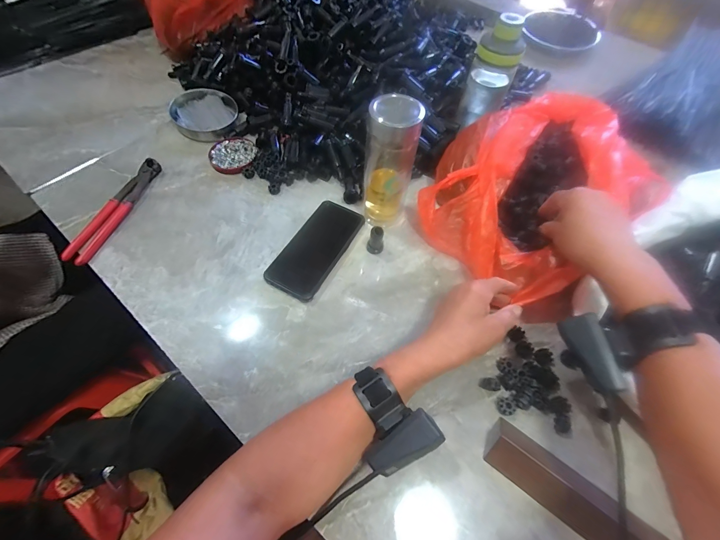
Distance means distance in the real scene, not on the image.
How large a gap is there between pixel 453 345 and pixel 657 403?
157mm

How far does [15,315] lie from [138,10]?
2.513ft

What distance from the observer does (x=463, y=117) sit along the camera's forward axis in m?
0.554

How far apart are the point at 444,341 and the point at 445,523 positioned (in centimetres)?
18.1

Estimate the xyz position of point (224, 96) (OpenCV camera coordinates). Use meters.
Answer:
(-0.262, -0.335, 0.612)

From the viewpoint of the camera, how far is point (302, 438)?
285 millimetres

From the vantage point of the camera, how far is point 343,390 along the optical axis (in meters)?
0.313

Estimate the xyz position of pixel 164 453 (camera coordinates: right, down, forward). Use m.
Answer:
(-0.322, 0.302, 0.522)

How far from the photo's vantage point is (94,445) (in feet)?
1.568

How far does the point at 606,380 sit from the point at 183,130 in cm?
71.6

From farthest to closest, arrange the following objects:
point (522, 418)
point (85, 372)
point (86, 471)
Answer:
point (85, 372) → point (86, 471) → point (522, 418)

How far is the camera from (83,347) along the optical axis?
58.3 cm

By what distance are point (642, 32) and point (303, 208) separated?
1.861 metres

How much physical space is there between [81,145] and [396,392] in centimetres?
67.2

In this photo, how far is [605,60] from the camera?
2.567ft

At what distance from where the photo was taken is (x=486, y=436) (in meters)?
0.353

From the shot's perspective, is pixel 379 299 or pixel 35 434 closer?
pixel 379 299

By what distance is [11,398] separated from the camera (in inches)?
20.42

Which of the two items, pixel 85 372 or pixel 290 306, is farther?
pixel 85 372

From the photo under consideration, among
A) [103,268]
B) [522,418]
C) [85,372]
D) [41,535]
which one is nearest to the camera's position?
[522,418]

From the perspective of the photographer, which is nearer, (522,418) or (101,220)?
(522,418)

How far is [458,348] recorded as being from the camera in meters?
0.316

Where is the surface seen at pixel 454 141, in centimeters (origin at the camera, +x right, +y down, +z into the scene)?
(15.3, -20.9, 51.7)
